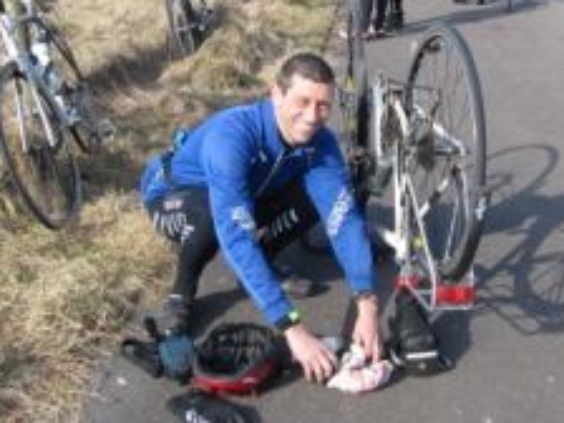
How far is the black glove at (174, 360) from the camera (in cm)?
338.1
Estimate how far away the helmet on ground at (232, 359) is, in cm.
337.5
